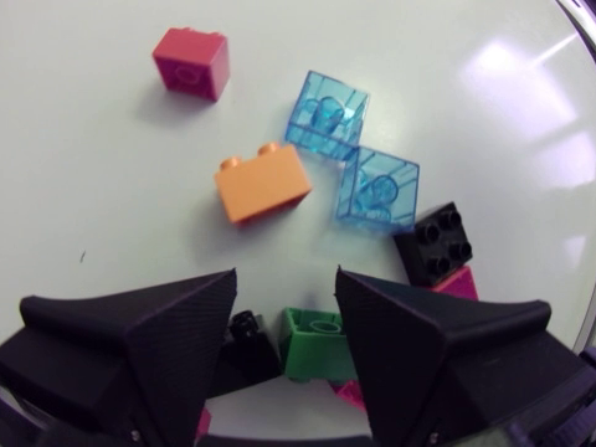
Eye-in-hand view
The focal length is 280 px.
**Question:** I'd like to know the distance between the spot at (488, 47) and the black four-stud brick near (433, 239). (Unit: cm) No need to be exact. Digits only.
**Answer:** 21

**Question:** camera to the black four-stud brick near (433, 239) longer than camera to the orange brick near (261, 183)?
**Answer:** yep

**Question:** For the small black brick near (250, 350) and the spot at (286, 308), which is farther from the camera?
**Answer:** spot at (286, 308)

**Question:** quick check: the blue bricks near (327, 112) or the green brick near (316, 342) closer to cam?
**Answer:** green brick

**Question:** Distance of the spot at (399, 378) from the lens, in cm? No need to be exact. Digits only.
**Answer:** 7

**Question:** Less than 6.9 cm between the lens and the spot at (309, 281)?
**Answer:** nope

